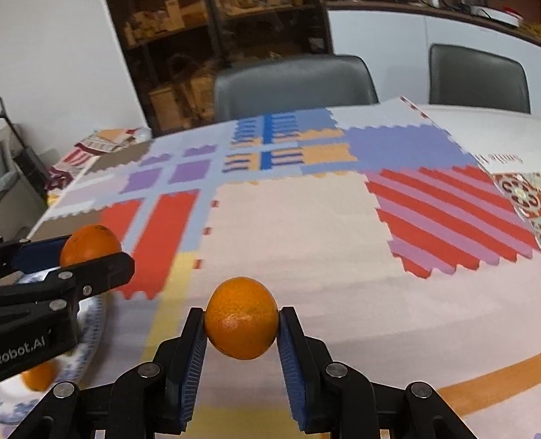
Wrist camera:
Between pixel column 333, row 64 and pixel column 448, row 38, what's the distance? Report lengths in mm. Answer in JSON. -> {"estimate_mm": 715}
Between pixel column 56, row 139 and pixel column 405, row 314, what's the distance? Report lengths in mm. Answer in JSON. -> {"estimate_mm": 2064}
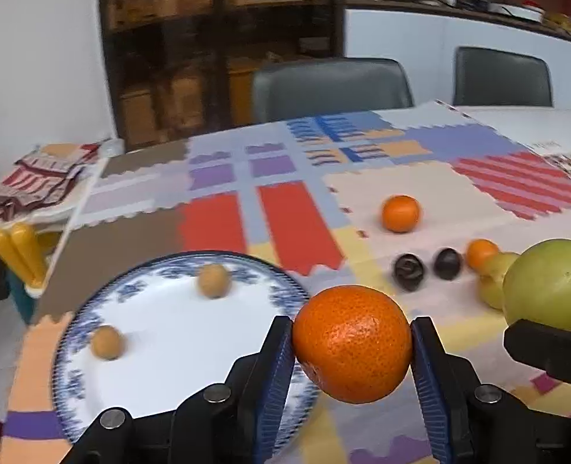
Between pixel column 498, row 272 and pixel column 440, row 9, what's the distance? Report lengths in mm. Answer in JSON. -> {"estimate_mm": 1234}
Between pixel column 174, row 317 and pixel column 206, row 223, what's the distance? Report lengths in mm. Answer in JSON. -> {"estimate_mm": 141}
